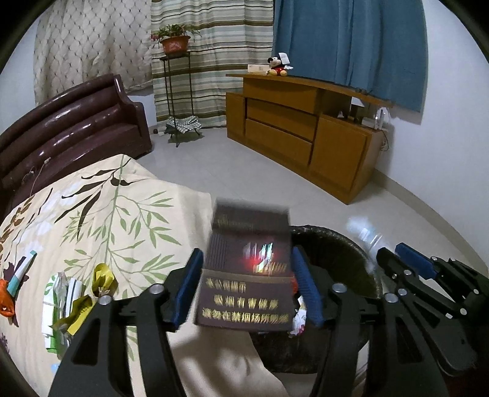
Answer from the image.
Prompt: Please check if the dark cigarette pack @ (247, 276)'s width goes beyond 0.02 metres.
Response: Yes.

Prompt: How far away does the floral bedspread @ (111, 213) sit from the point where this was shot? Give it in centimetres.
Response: Around 19.8 centimetres.

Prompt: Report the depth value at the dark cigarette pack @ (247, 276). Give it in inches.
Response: Around 3.9 inches.

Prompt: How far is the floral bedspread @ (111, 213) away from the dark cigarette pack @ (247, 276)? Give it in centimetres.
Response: Around 20.6 centimetres.

